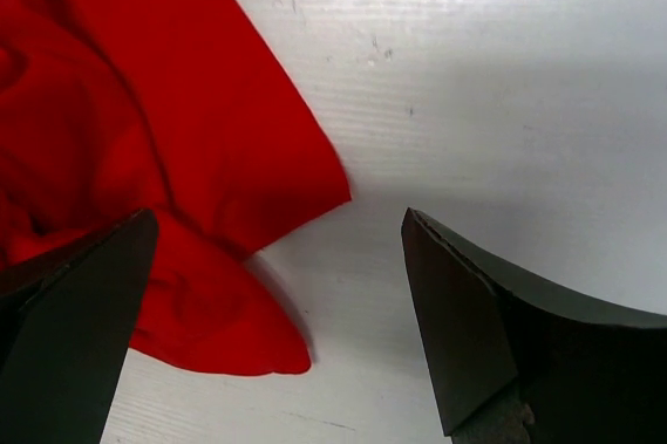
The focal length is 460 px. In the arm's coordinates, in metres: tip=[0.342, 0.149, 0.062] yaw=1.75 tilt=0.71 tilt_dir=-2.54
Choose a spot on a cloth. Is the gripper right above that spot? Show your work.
Cloth: pixel (101, 83)
Where the gripper would land: (319, 184)
Offset right in the image ≈ -0.100 m
Offset up in the image ≈ 0.039 m
Image right, in the arm's axes = (cos(yaw), sin(yaw)) = (cos(1.75), sin(1.75)) = (-0.178, 0.984)
Image up, in the arm's axes = (-sin(yaw), cos(yaw)) = (-0.984, -0.178)
Move = offset right × image right + offset up × image up = -0.100 × (-0.178, 0.984) + 0.039 × (-0.984, -0.178) = (-0.021, -0.105) m
Goal = tip + move = (0.342, 0.149) + (-0.021, -0.105) = (0.321, 0.044) m
Length of the move = √((-0.021)² + (-0.105)²) = 0.107 m
Lined up (within 0.02 m)? 0.107 ≥ 0.02, so no
